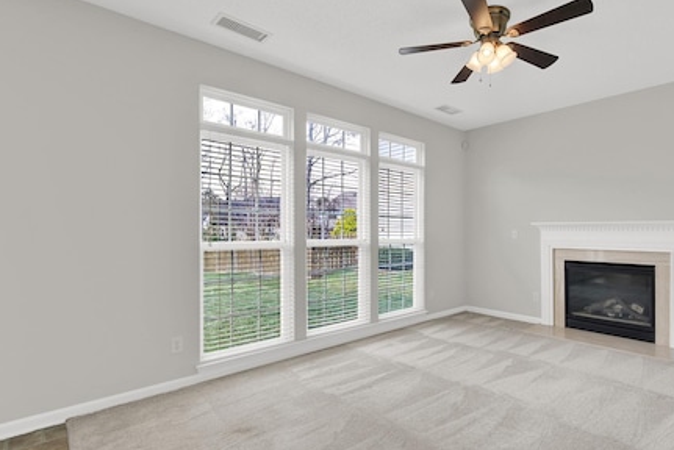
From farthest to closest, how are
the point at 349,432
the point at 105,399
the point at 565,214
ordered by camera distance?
the point at 565,214, the point at 105,399, the point at 349,432

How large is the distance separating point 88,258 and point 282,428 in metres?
1.84

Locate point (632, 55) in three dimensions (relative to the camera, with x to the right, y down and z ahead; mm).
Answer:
(2709, -1546, 3133)

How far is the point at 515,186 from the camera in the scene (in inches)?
202

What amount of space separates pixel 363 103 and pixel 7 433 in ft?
13.6

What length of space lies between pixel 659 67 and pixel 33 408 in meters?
5.87

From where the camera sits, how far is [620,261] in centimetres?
401

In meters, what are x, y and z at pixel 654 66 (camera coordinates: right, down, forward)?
(3.10, -1.55, 3.31)

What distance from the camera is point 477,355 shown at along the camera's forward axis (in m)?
3.64

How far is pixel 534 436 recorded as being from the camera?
7.03 feet

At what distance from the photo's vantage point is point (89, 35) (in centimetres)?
305

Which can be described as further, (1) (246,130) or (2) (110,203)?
(1) (246,130)

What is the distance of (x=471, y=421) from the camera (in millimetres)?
2395

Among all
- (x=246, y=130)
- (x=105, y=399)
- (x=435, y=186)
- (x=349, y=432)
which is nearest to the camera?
(x=349, y=432)

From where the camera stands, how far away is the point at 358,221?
4593mm

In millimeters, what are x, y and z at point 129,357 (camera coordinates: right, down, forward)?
(-1536, 1018, 3099)

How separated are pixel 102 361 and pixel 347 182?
2805mm

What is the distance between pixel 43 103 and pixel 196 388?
2.33 meters

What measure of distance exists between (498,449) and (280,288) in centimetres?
247

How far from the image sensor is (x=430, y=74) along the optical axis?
149 inches

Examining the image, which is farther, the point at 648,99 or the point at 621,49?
the point at 648,99

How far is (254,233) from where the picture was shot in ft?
12.3
